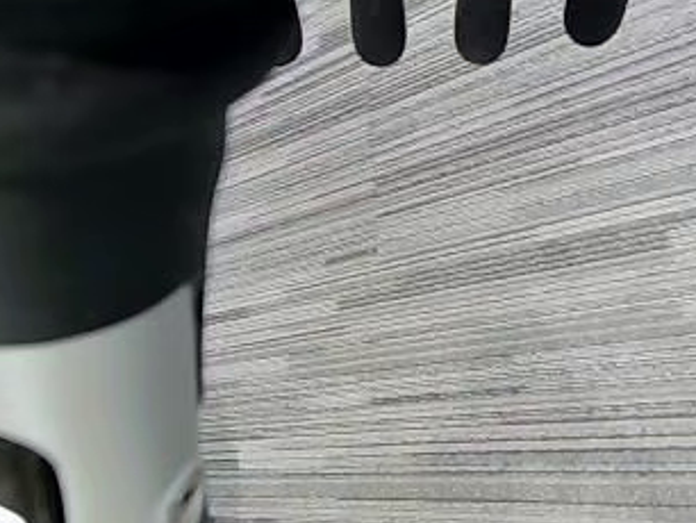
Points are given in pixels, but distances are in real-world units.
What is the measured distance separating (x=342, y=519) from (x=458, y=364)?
23.6cm

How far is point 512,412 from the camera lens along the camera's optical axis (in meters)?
0.730

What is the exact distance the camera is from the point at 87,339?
7.5 centimetres

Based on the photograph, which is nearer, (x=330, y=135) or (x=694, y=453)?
(x=694, y=453)

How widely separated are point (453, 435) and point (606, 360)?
183 millimetres

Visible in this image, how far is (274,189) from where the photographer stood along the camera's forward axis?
0.971 meters

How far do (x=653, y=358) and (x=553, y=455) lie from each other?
135mm

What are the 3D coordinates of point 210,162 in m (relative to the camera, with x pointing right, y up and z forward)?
(-0.015, 0.011, 0.076)

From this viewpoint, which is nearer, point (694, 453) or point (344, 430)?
point (694, 453)

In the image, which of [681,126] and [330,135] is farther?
[330,135]

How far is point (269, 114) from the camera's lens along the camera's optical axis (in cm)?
98.9

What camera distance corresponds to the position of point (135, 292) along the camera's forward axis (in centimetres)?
7.5

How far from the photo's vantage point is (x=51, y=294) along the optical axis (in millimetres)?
69

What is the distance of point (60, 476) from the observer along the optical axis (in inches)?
3.32

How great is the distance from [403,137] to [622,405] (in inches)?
14.71

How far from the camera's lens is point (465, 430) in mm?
761

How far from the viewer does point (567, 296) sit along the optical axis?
70.1 centimetres

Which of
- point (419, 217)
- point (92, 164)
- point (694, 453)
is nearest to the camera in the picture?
point (92, 164)

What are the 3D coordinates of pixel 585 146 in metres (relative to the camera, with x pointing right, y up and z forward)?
(0.234, 0.113, 0.697)

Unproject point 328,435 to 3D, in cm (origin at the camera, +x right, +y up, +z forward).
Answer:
(-2.2, -20.5, 87.5)

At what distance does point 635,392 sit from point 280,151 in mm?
539

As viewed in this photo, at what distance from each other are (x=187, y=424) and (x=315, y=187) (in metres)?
0.837

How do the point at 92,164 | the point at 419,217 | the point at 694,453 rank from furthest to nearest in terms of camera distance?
the point at 419,217
the point at 694,453
the point at 92,164
